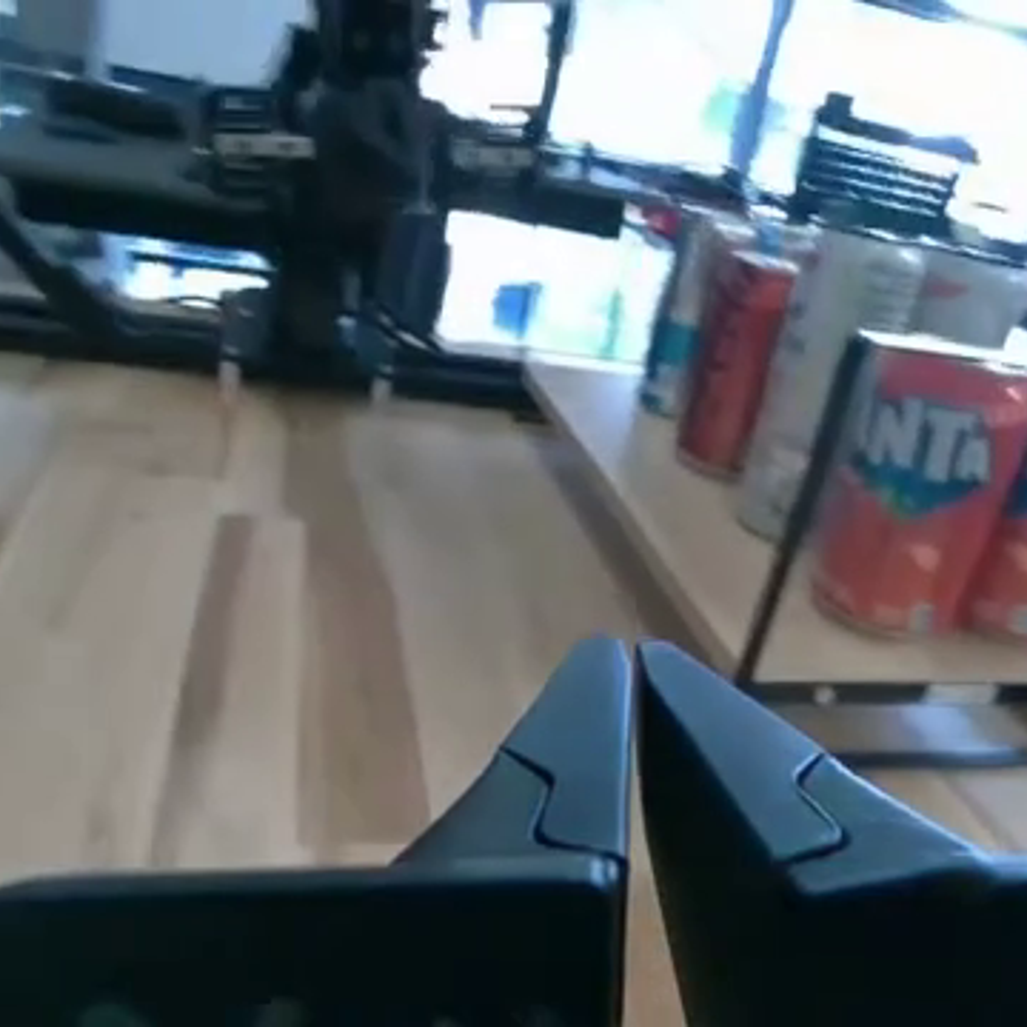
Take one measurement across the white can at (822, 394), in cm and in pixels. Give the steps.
Real size ~ 15.2 cm
Edges: (776, 534), (877, 231)
Apparent size = sqrt((877 - 776)**2 + (534 - 231)**2) = 319 px
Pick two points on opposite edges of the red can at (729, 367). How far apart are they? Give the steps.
Real size ~ 12.3 cm
Edges: (703, 468), (760, 256)
Apparent size = sqrt((760 - 703)**2 + (468 - 256)**2) = 220 px
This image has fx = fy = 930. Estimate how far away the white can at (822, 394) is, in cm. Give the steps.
Distance = focal length * real size / apparent size = 930 * 15.2 / 319 = 44.3 cm
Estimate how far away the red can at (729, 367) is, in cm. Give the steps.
Distance = focal length * real size / apparent size = 930 * 12.3 / 220 = 52.0 cm
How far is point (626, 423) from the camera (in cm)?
60.9
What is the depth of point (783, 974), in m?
0.06
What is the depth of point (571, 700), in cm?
8.3
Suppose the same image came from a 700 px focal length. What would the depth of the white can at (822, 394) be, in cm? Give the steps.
Distance = focal length * real size / apparent size = 700 * 15.2 / 319 = 33.4 cm
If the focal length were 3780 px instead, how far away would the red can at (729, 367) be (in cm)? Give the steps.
Distance = focal length * real size / apparent size = 3780 * 12.3 / 220 = 211.3 cm
